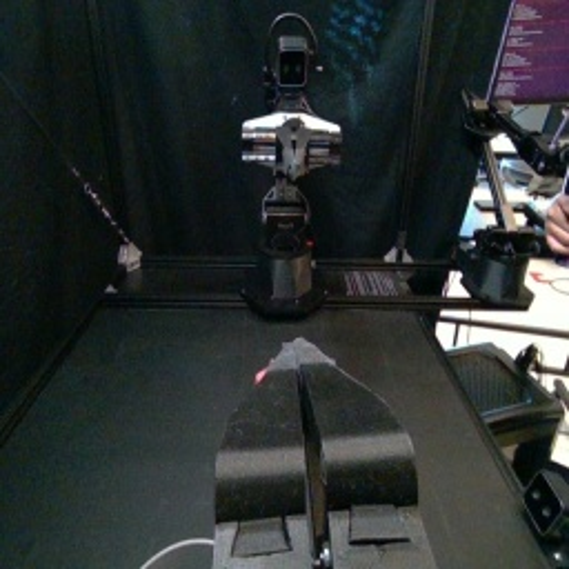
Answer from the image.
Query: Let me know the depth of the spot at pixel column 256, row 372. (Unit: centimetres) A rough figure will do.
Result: 63 centimetres.
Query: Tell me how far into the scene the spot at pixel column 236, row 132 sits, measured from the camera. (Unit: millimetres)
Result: 973 millimetres.
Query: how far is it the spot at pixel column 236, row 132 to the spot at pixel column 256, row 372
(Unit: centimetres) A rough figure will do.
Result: 56 centimetres.
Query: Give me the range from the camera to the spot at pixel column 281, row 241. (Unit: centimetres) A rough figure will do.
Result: 76 centimetres.
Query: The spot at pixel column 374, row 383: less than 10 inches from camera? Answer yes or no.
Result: No.
